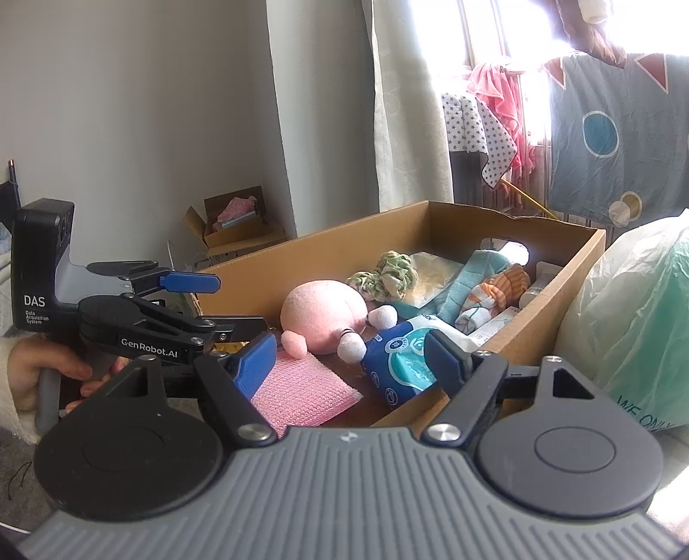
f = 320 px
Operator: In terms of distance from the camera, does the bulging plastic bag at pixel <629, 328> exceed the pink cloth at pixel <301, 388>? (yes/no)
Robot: No.
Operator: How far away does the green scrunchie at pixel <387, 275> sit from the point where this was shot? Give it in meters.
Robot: ~0.414 meters.
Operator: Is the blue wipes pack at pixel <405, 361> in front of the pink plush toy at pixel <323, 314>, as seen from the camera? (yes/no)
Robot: Yes.
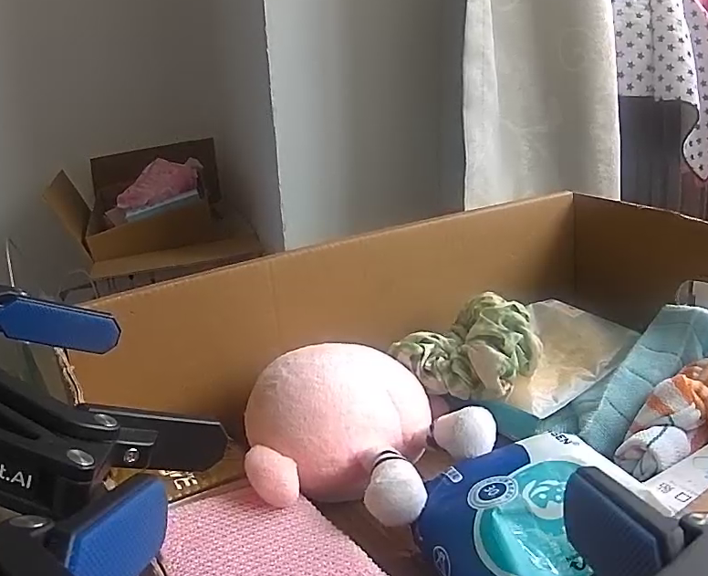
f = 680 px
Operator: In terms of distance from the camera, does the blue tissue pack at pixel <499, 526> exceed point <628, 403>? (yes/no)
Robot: No.
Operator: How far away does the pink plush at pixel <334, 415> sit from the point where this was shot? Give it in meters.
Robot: ~0.353 meters.
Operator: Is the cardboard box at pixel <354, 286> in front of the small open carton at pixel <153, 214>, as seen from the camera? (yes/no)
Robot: Yes.
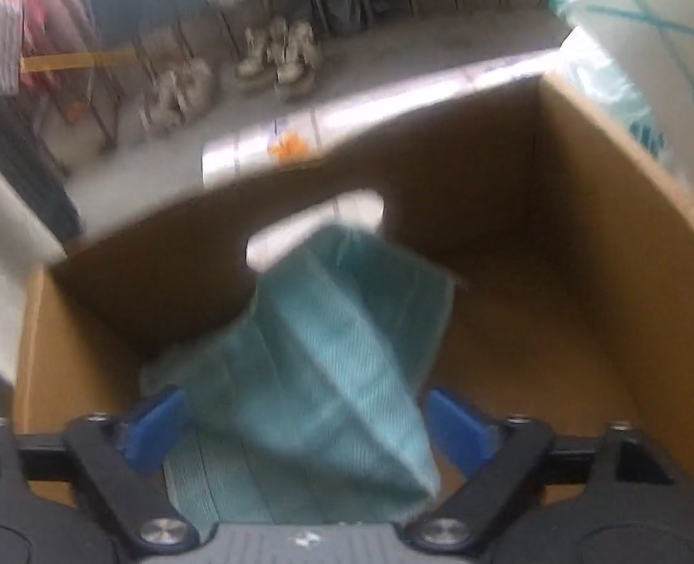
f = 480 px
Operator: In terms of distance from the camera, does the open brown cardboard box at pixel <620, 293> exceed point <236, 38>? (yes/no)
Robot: No.
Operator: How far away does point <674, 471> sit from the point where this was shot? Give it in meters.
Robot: ~0.073 meters.
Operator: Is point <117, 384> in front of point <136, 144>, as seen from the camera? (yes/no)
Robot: Yes.
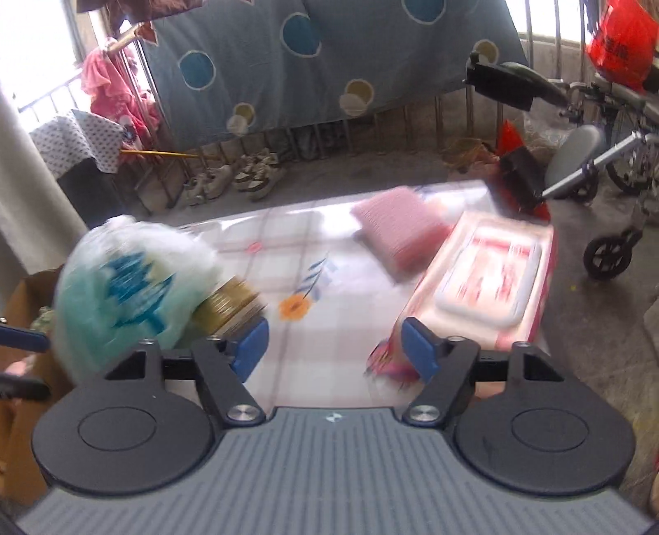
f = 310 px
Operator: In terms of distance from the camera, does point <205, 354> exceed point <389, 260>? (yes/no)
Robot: No.
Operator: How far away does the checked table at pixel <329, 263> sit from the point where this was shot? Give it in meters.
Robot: ~0.383 meters.
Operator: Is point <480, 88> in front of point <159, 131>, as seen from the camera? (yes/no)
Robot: Yes.
